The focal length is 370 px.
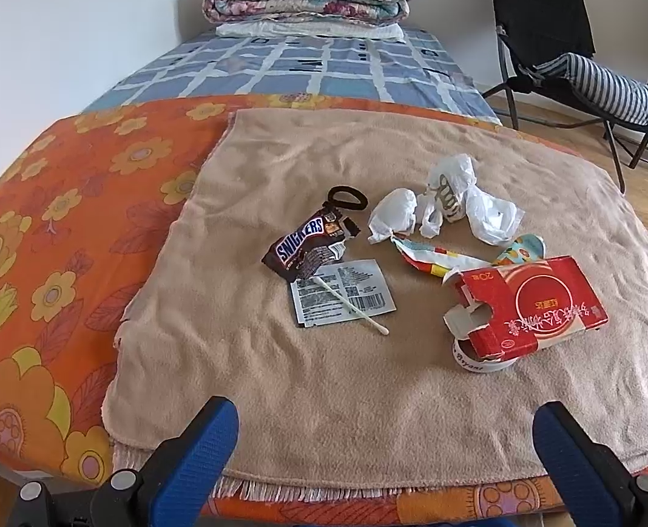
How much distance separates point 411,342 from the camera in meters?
0.276

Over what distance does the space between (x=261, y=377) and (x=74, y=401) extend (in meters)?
0.168

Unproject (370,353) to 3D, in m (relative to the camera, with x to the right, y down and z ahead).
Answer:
(0.034, 0.066, 0.269)

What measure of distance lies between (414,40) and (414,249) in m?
1.273

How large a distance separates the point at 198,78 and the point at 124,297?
69.3 centimetres

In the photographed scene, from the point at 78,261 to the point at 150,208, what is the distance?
10.5cm

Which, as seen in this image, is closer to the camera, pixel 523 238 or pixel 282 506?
pixel 282 506

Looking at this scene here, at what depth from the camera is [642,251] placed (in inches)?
15.15

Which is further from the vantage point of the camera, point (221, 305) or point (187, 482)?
point (221, 305)

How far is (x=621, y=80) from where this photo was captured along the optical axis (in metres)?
0.738

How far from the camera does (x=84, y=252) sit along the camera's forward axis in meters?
0.357

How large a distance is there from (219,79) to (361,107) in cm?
39.0

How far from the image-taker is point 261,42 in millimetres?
1086

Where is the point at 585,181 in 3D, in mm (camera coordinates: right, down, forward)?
(418, -147, 491)

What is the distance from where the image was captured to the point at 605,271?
1.149ft

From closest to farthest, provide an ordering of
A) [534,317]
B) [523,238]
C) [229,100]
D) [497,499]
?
[497,499], [534,317], [523,238], [229,100]

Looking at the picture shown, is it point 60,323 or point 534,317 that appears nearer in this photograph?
point 534,317

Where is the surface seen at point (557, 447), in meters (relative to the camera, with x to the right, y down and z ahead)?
(0.063, 0.050, 0.079)

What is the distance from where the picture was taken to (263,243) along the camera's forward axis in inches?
13.58

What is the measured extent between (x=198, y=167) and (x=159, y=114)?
9.65 inches

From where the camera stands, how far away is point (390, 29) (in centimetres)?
116.5

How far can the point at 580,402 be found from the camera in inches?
9.30

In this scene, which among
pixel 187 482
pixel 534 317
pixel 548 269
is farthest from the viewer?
pixel 548 269
